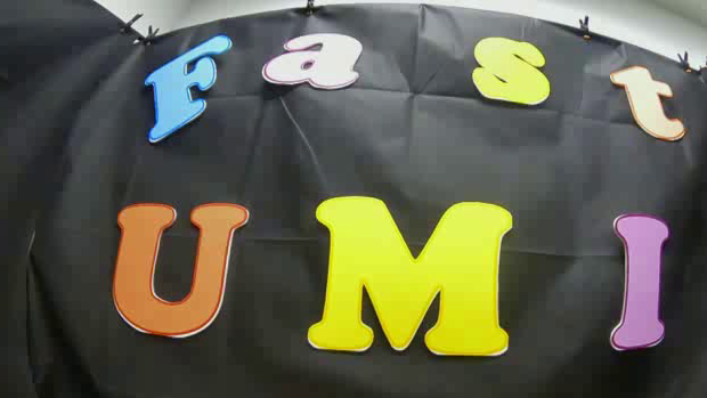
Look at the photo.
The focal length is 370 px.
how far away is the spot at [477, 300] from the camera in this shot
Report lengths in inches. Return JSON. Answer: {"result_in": 21.4}
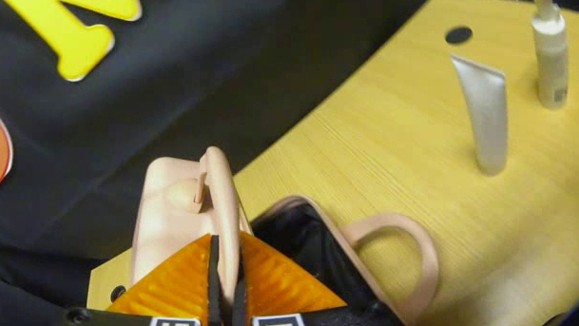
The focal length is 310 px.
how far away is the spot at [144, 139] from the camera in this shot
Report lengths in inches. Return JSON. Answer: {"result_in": 16.8}
